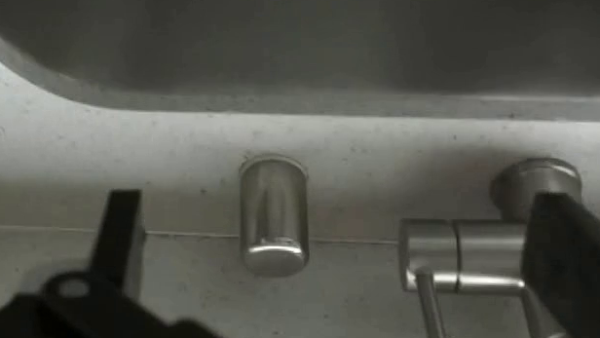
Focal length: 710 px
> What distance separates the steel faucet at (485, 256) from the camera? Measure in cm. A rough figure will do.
43
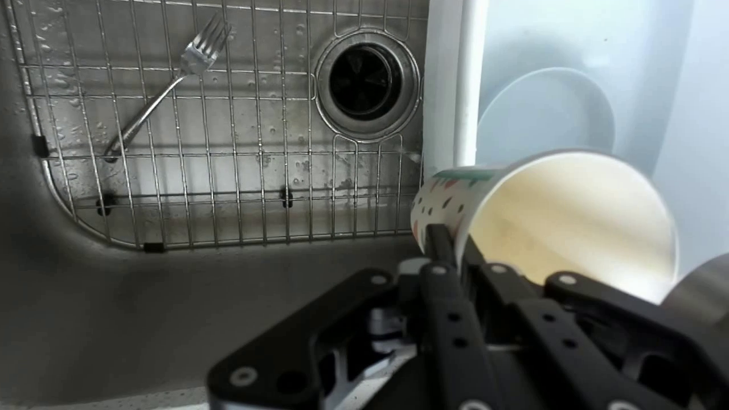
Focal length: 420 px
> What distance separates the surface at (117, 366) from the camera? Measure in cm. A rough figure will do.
32
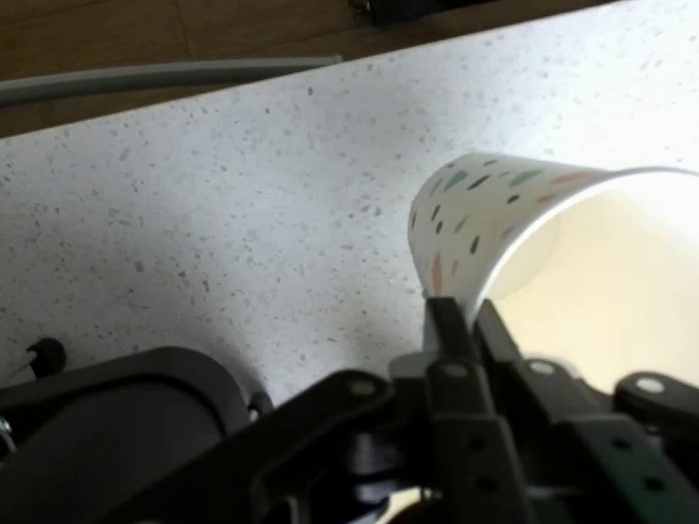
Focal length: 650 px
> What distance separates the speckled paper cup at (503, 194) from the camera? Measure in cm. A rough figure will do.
18
